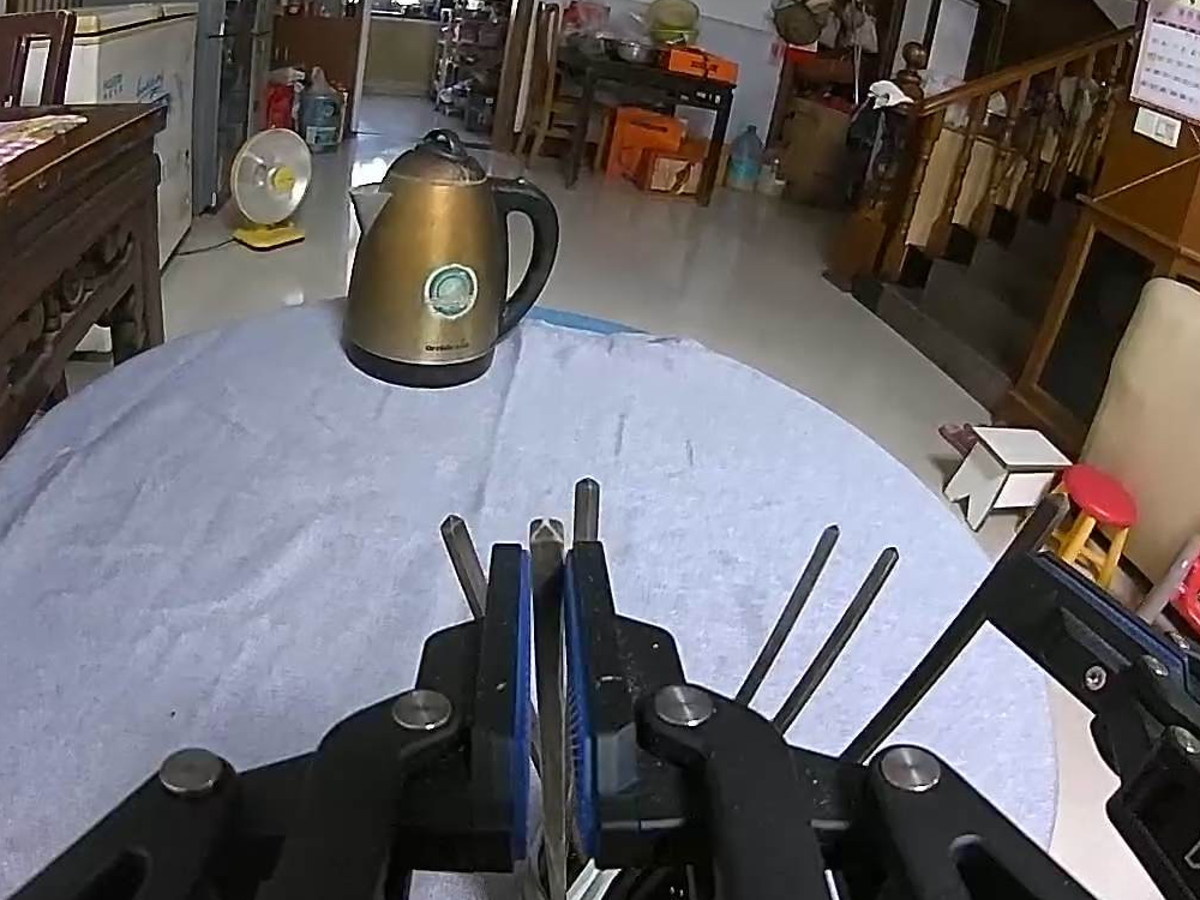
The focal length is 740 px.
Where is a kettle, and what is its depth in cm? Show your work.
Location: (431, 306)
Edge pixels: (362, 370), (487, 177)
Apparent size = √((487 - 362)² + (370 - 177)²) = 230 px
Real size ≈ 22.5 cm
Distance = focal length · real size / apparent size = 740 · 22.5 / 230 = 72.4 cm
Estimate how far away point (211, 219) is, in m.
2.77
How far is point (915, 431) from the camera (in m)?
2.12
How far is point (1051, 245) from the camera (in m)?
2.77
